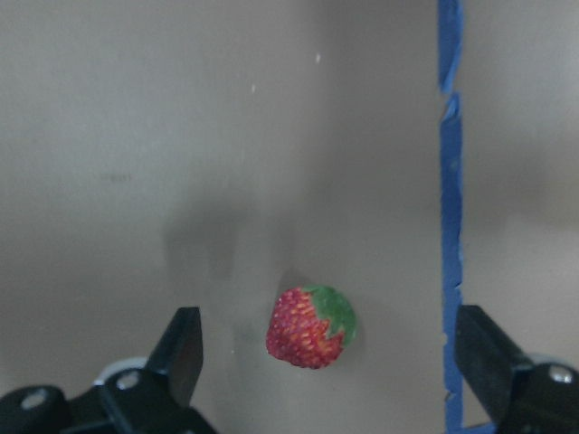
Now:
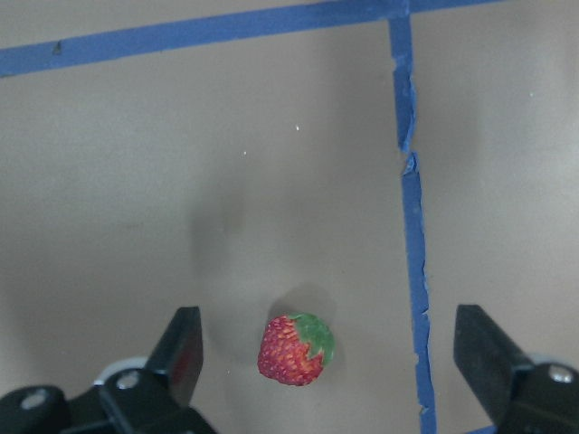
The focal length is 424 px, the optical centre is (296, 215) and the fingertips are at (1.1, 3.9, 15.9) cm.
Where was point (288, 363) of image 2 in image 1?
[303, 343]
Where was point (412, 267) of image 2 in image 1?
[447, 233]
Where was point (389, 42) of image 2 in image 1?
out of view
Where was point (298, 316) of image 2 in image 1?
[315, 288]
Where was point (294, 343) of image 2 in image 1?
[310, 319]
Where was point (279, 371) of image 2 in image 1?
[291, 351]
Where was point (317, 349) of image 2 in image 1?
[336, 327]
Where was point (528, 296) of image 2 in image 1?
[575, 269]
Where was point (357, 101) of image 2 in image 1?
[392, 27]
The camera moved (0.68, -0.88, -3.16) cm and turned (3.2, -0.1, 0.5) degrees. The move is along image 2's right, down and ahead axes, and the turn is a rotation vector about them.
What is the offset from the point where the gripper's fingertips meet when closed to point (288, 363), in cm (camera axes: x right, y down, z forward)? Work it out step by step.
In image 1: (303, 343)
Lens distortion: small
With the camera's turn undone = (303, 343) rotated by (-3.2, 0.1, -0.5) degrees = (305, 369)
Disparity in x = 305 - 288 = 17 px
Pixels from centre = 305 - 296 = 9 px
Depth = (focal length * move right - pixels from centre * move ahead) / disparity = (424 * 0.68 - 9 * (-3.16)) / 17 = (288.32 - (-28.44)) / 17 = 316.76 / 17 = 18.6 cm
Right of the camera = (x - centre x) * depth / focal length = (288 - 296) * 18.6 / 424 = -0.4 cm
Down from the camera = (y - centre y) * depth / focal length = (363 - 215) * 18.6 / 424 = 6.5 cm
From the fingertips = (right, down, depth) - fingertips = (-0.4, 6.5, 18.6) - (1.1, 3.9, 15.9) = (-1.5, 2.6, 2.7) cm
Between the fingers? no
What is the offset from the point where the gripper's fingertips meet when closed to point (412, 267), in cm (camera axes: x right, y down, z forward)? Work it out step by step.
In image 1: (447, 233)
Lens distortion: small
With the camera's turn undone = (447, 233) rotated by (-3.2, 0.1, -0.5) degrees = (449, 255)
Disparity in x = 449 - 412 = 37 px
Pixels from centre = 449 - 296 = 153 px
Depth = (focal length * move right - pixels from centre * move ahead) / disparity = (424 * 0.68 - 153 * (-3.16)) / 37 = (288.32 - (-483.48)) / 37 = 771.8 / 37 = 20.9 cm
Right of the camera = (x - centre x) * depth / focal length = (412 - 296) * 20.9 / 424 = 5.7 cm
Down from the camera = (y - centre y) * depth / focal length = (267 - 215) * 20.9 / 424 = 2.6 cm
From the fingertips = (right, down, depth) - fingertips = (5.7, 2.6, 20.9) - (1.1, 3.9, 15.9) = (4.6, -1.3, 5.0) cm
Between the fingers? no
